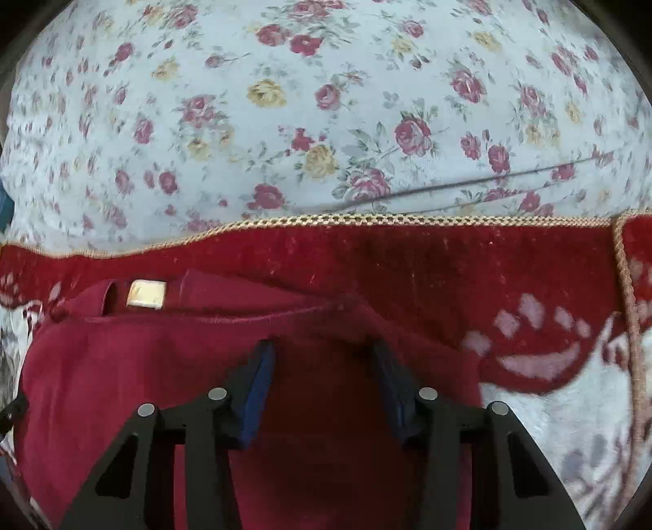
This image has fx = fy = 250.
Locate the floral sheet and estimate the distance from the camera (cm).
(327, 101), 13 cm
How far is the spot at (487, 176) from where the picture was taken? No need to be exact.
~14 cm
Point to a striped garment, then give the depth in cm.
I don't see a striped garment.
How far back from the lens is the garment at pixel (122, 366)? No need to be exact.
~12 cm
